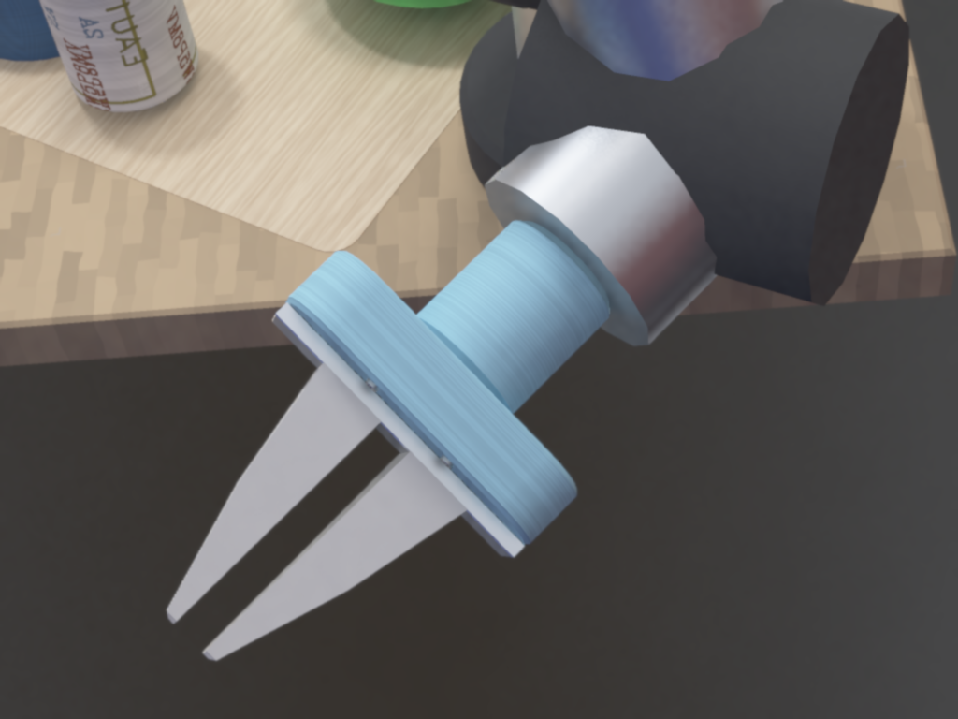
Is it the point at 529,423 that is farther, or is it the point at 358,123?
the point at 529,423

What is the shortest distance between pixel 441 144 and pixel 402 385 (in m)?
0.274

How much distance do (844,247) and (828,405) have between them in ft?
3.095

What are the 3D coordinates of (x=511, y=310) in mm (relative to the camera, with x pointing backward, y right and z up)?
(-617, 10, 16)

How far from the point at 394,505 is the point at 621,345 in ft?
3.405

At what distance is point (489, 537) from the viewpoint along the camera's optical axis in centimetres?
62.9

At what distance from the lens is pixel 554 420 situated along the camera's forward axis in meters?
1.600

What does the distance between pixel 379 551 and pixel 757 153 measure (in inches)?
6.82

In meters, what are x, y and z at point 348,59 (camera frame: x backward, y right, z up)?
(-0.899, -0.061, 0.140)

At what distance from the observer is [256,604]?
24.13 inches

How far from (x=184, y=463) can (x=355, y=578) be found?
3.344ft

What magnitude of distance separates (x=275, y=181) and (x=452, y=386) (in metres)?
0.275

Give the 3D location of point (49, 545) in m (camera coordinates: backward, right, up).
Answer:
(-1.577, -0.351, -0.152)

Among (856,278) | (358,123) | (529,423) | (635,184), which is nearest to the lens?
(635,184)

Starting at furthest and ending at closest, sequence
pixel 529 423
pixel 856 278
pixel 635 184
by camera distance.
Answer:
pixel 529 423, pixel 856 278, pixel 635 184

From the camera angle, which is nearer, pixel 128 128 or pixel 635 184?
pixel 635 184

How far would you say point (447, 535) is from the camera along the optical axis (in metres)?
1.541

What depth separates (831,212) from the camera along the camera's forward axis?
617 millimetres

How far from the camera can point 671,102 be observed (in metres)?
0.610

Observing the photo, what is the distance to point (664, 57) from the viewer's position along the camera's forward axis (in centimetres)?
60.8

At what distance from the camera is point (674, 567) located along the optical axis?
150.1 cm

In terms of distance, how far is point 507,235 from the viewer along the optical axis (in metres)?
0.633
